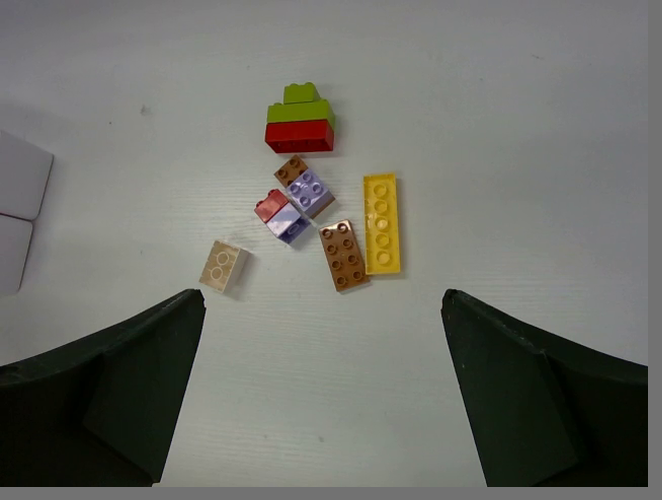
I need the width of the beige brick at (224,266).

That'd be about 3.6 centimetres.

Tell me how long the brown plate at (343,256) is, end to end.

That's around 6.2 centimetres.

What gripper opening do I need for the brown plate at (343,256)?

Maybe 3.1 centimetres.

